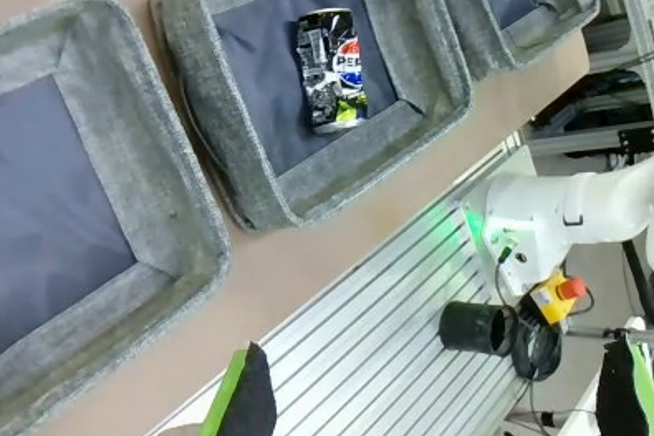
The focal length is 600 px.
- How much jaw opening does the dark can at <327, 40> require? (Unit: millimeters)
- 56 millimeters
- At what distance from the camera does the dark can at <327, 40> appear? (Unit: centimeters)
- 53.9 centimeters
